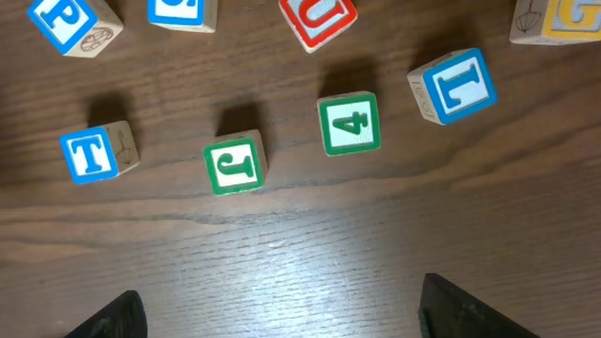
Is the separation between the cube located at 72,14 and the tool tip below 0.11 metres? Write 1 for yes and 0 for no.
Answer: 0
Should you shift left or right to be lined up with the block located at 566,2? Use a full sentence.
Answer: Compared with the jaws, the block located at 566,2 is off to the right.
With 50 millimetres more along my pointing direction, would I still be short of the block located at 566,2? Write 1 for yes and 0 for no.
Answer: 1
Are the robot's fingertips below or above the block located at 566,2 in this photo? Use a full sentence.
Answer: The robot's fingertips appear below the block located at 566,2 in the photo.
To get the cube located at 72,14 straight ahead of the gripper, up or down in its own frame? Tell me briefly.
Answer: It's up in the gripper's frame.
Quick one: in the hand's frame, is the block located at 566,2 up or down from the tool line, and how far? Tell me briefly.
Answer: You'd move 0.075 metres up.
